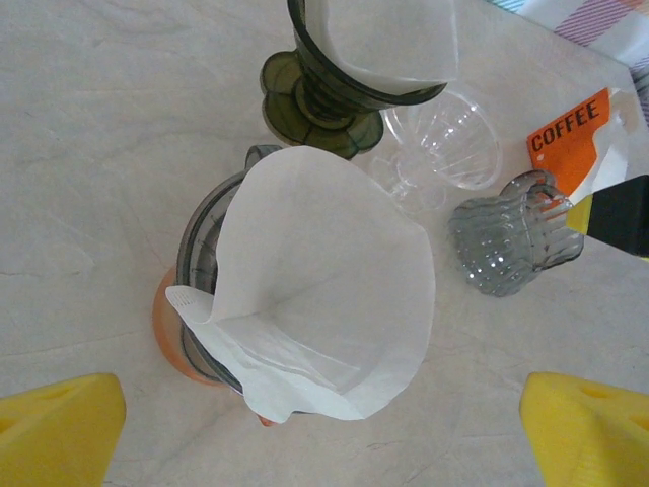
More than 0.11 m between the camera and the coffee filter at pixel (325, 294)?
Yes.
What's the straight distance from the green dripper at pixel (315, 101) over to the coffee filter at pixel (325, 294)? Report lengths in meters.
0.129 m.
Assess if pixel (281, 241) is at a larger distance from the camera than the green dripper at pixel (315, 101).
No.
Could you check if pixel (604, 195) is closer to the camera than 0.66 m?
Yes.
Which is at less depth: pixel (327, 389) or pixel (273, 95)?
Pixel (327, 389).
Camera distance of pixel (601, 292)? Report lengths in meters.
0.505 m.
